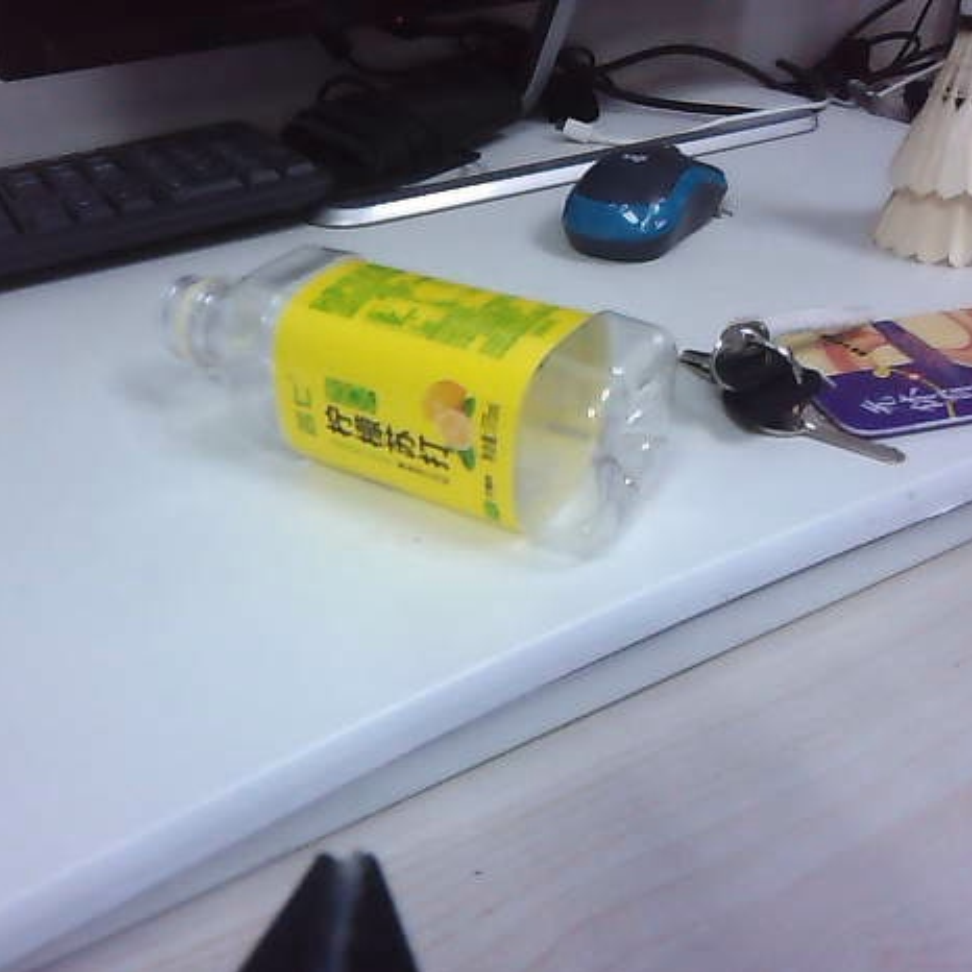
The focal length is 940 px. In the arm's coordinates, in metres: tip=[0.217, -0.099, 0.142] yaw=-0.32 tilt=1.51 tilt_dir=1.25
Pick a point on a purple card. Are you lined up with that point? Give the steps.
Purple card: at (933, 370)
Spot straight below the gripper: below the picture
Offset right in the picture: about 0.172 m
Offset up in the picture: about 0.244 m
Picture right, in the arm's axes = (cos(yaw), sin(yaw)) = (cos(-0.32), sin(-0.32)) = (0.949, -0.315)
Picture up, in the arm's axes = (-sin(yaw), cos(yaw)) = (0.315, 0.949)
Move = offset right * picture right + offset up * picture up = 0.172 * (0.949, -0.315) + 0.244 * (0.315, 0.949) = (0.240, 0.177) m
New position = tip + move = (0.217, -0.099) + (0.240, 0.177) = (0.457, 0.078) m
Distance to move = sqrt(0.240^2 + 0.177^2) = 0.298 m
Lined up (within 0.02 m)? 0.298 >= 0.02, so no
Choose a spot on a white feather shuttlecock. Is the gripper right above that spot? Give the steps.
White feather shuttlecock: at (960, 230)
Spot straight below the gripper: below the picture
Offset right in the picture: about 0.222 m
Offset up in the picture: about 0.344 m
Picture right, in the arm's axes = (cos(yaw), sin(yaw)) = (cos(-0.32), sin(-0.32)) = (0.949, -0.315)
Picture up, in the arm's axes = (-sin(yaw), cos(yaw)) = (0.315, 0.949)
Move = offset right * picture right + offset up * picture up = 0.222 * (0.949, -0.315) + 0.344 * (0.315, 0.949) = (0.319, 0.257) m
New position = tip + move = (0.217, -0.099) + (0.319, 0.257) = (0.536, 0.158) m
Distance to move = sqrt(0.319^2 + 0.257^2) = 0.410 m
Lined up (within 0.02 m)? 0.410 >= 0.02, so no
